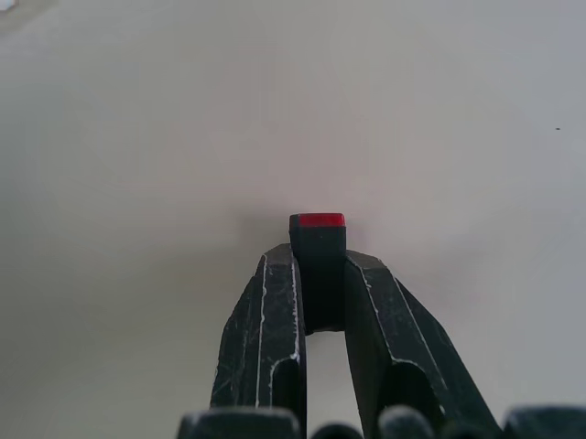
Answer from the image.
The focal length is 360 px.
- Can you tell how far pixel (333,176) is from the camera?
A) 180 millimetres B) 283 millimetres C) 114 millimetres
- C)
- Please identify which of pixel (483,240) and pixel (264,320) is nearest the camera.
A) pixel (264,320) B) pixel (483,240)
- A)
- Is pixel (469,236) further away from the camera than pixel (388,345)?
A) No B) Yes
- B)
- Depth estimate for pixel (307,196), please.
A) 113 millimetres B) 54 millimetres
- A)
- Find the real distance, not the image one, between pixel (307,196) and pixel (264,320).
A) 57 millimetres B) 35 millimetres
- A)
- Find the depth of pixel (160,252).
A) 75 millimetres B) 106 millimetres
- B)
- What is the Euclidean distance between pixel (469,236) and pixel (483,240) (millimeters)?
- 5 millimetres
